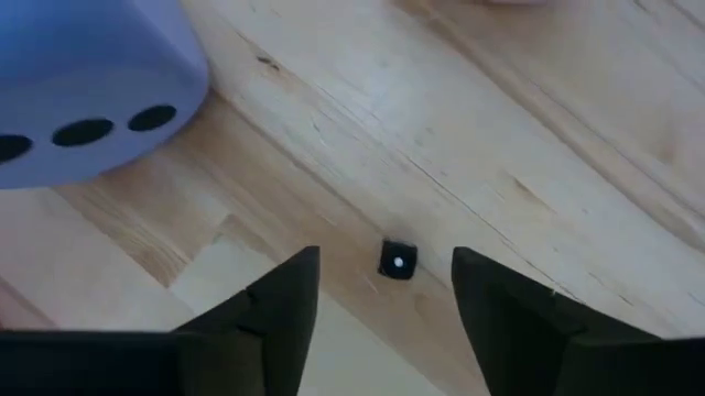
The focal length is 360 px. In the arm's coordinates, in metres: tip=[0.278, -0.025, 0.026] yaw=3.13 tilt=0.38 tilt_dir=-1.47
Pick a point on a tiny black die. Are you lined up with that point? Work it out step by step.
Tiny black die: pixel (396, 261)
Going straight down, the gripper lands at: (383, 247)
Error right in the image ≈ 0.004 m
Error up in the image ≈ -0.005 m
Image right, in the arm's axes = (cos(yaw), sin(yaw)) = (cos(3.13), sin(3.13)) = (-1.000, 0.012)
Image up, in the arm's axes = (-sin(yaw), cos(yaw)) = (-0.012, -1.000)
Move = error right × image right + error up × image up = 0.004 × (-1.000, 0.012) + (-0.005) × (-0.012, -1.000) = (-0.004, 0.005) m
Target = tip + move = (0.278, -0.025) + (-0.004, 0.005) = (0.274, -0.020) m
Distance to move = √((-0.004)² + 0.005²) = 0.006 m
Lined up (within 0.02 m)? 0.006 < 0.02, so yes
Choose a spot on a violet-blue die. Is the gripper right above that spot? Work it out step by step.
Violet-blue die: pixel (77, 89)
Going straight down, the gripper lands at: (383, 247)
Error right in the image ≈ -0.081 m
Error up in the image ≈ 0.046 m
Image right, in the arm's axes = (cos(yaw), sin(yaw)) = (cos(3.13), sin(3.13)) = (-1.000, 0.012)
Image up, in the arm's axes = (-sin(yaw), cos(yaw)) = (-0.012, -1.000)
Move = error right × image right + error up × image up = -0.081 × (-1.000, 0.012) + 0.046 × (-0.012, -1.000) = (0.080, -0.047) m
Target = tip + move = (0.278, -0.025) + (0.080, -0.047) = (0.358, -0.072) m
Distance to move = √(0.080² + (-0.047)²) = 0.093 m
Lined up (within 0.02 m)? 0.093 ≥ 0.02, so no
